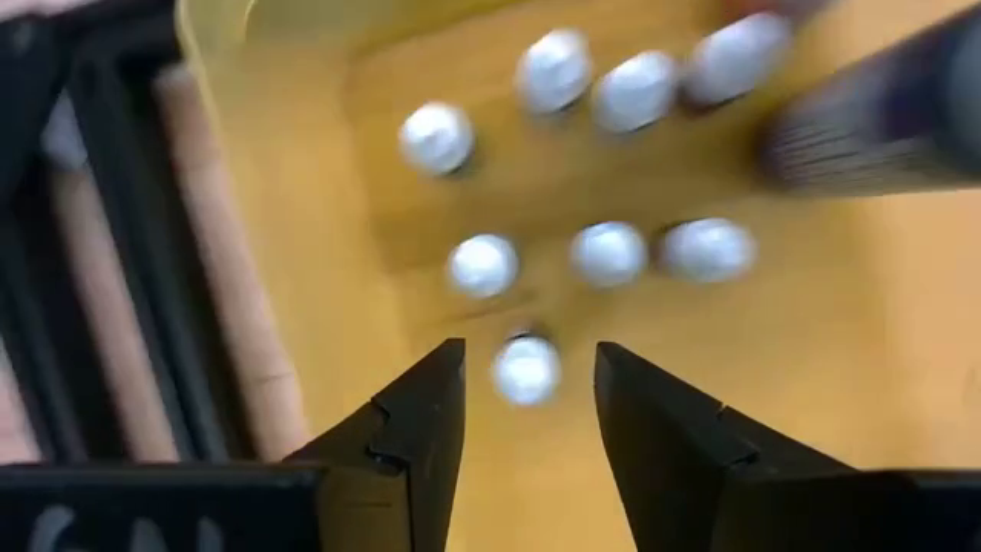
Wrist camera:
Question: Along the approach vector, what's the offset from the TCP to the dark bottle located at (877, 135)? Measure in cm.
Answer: 1.4

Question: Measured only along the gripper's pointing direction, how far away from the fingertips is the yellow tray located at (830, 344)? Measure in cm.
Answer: 5.4

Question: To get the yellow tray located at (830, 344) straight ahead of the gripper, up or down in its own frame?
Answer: down

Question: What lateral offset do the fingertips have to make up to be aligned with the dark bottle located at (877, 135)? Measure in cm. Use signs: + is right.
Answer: +7.3

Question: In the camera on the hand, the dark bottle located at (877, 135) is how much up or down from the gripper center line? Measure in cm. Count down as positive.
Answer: -4.8

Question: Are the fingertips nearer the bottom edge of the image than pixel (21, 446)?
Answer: no

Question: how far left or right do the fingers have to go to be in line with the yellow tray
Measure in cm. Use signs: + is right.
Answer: +10.4

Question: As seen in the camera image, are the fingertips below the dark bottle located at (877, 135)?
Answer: yes

